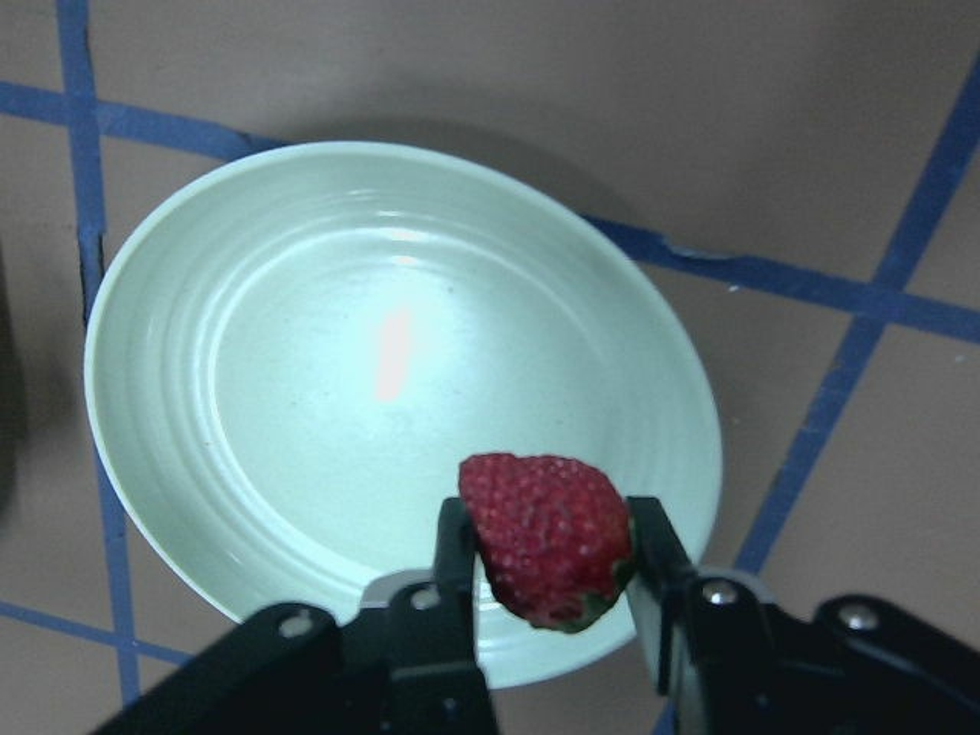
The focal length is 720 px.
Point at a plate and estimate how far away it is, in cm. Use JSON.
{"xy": [334, 320], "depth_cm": 22.3}
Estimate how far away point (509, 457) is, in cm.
15.1
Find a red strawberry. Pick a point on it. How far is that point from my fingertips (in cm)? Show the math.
Where the fingertips would meet: pixel (554, 539), depth ≈ 15.9 cm
Red strawberry: pixel (548, 516), depth ≈ 13.6 cm
Ahead = object depth - fingertip depth = 13.6 - 15.9 = -2.3 cm
Right of the fingertips ≈ -0.3 cm
Down from the fingertips ≈ -1.0 cm
Distance = √(ahead² + right² + down²) = √((-2.3)² + (-0.3)² + (-1.0)²) = 2.5 cm
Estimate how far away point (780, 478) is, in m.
0.235
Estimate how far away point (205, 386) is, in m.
0.239
